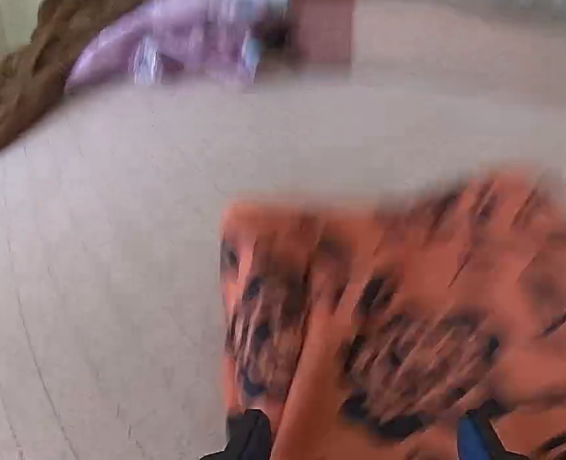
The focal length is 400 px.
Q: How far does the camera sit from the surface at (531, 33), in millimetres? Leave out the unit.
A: 478
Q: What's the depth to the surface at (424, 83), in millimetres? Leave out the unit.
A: 558
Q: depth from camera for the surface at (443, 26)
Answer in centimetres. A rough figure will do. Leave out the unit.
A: 51
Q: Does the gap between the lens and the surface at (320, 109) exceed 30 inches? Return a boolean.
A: false
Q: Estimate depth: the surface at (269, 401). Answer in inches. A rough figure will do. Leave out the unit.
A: 6
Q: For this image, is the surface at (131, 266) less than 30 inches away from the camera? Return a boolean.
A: true
